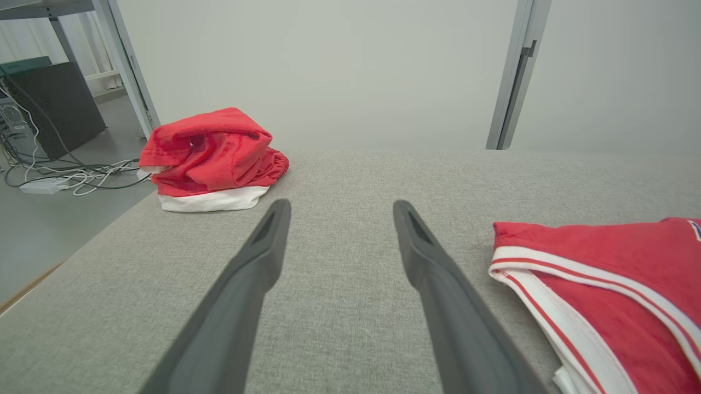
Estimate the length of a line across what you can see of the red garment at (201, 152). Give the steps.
Actual size ≈ 14.4 cm
Edge pixels: (140, 160), (268, 144)
Size in pixels = sqrt((268 - 140)^2 + (160 - 144)^2) = 129 px
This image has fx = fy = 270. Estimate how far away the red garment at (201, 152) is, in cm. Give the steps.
Depth = focal length * actual size / size in pixels = 270 * 14.4 / 129 = 30.1 cm
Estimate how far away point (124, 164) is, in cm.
128.8
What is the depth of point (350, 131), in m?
0.754
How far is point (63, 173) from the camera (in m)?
1.273
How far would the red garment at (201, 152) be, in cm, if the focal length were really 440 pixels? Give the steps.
Depth = focal length * actual size / size in pixels = 440 * 14.4 / 129 = 49.1 cm
